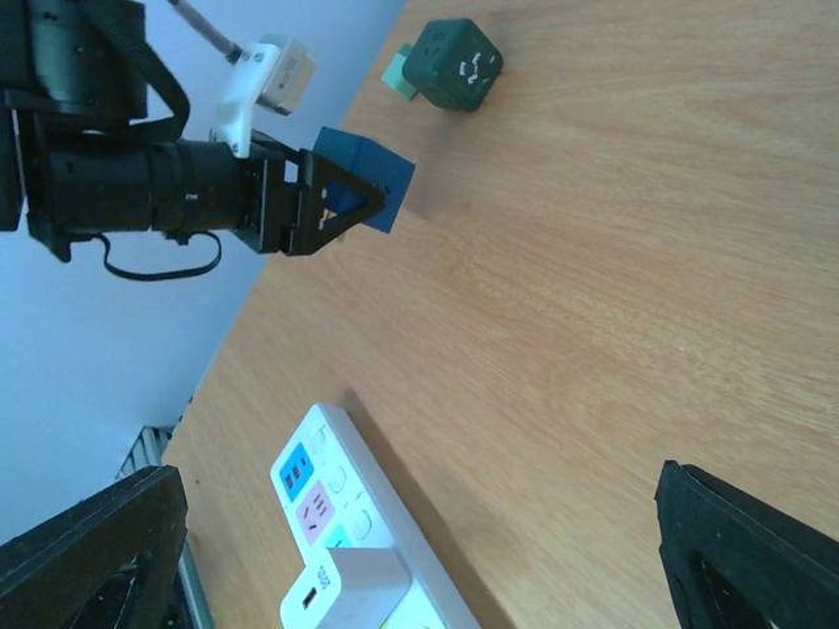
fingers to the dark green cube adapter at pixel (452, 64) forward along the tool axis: 39.2 cm
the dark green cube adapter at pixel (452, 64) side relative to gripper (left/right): right
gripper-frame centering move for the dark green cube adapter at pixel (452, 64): 2.6 cm to the right, then 7.0 cm up
